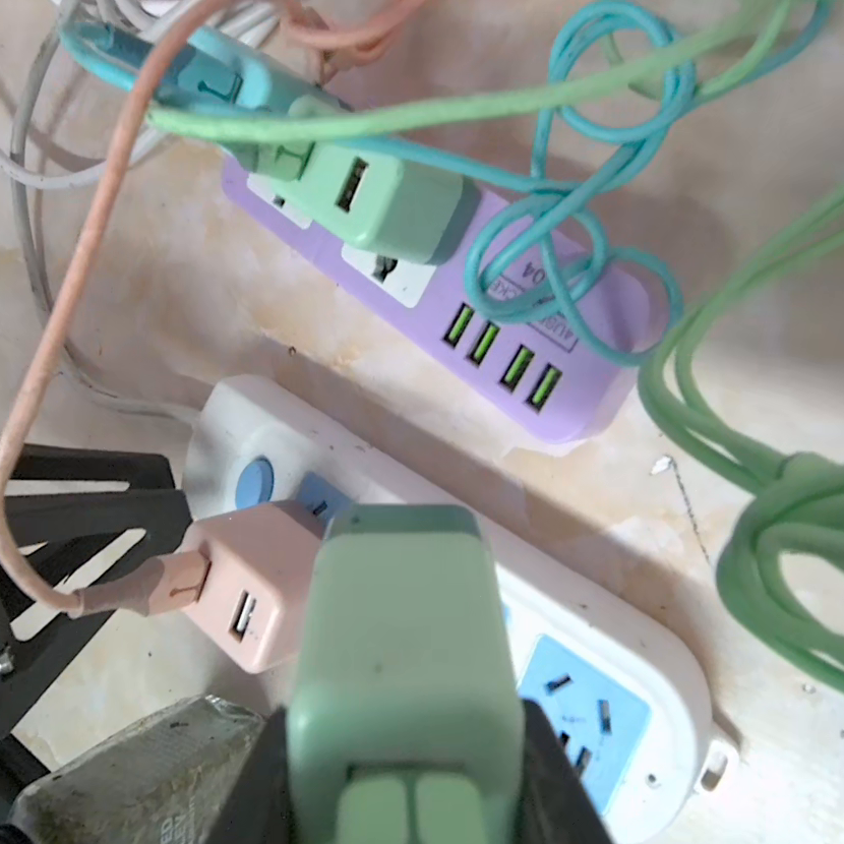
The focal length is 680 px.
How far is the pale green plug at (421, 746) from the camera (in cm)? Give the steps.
Physical span ≈ 2.5 cm
Edges: (287, 746), (523, 746)
Span in pixels = 523 - 287 = 236 px
Distance = focal length * physical span / span in pixels = 680 * 2.5 / 236 = 7.2 cm
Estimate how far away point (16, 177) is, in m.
0.332
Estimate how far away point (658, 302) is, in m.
0.180
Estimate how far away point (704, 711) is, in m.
0.182
